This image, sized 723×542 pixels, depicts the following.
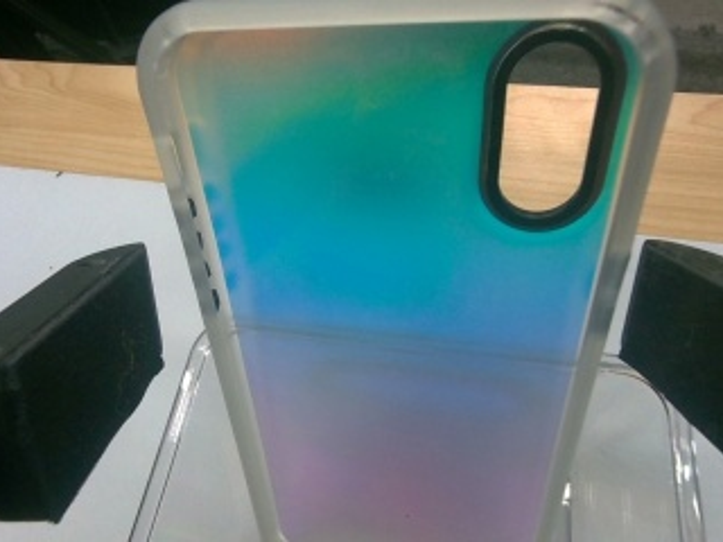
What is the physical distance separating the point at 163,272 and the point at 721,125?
267mm

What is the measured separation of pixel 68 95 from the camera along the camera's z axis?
1.001 ft

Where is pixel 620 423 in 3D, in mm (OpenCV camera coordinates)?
(82, 48, 155)

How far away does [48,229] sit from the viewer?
225 mm

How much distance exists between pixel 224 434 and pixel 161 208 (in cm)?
10.9

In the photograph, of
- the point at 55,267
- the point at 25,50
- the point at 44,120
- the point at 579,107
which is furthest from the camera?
the point at 25,50

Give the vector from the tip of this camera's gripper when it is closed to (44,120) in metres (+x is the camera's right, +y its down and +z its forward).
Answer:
(-0.203, -0.101, 0.185)

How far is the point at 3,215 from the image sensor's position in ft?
0.767

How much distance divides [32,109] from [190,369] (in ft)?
0.770

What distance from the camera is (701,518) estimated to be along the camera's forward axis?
13.7cm

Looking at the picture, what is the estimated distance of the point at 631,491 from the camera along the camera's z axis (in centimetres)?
14.5

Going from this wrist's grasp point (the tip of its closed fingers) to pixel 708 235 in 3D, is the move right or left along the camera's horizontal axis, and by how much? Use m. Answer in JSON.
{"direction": "right", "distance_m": 0.143}

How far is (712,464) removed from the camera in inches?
5.74

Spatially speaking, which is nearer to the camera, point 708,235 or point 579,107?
point 708,235

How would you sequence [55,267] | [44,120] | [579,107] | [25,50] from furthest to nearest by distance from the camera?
1. [25,50]
2. [44,120]
3. [579,107]
4. [55,267]

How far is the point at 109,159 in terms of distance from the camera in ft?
0.897

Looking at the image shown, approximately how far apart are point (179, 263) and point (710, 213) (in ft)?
0.762

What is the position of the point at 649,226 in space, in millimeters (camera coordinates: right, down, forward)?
(129, -20, 221)

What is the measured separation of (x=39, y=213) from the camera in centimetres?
23.1

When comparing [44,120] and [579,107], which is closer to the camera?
[579,107]

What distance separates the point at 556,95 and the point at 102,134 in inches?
10.04

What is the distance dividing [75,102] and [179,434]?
0.781ft

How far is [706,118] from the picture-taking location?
23.9 centimetres

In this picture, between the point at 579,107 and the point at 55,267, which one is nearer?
the point at 55,267

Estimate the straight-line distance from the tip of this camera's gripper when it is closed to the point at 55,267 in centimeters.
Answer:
17.5

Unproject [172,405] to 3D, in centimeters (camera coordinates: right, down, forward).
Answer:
(-6.8, 4.8, 17.5)
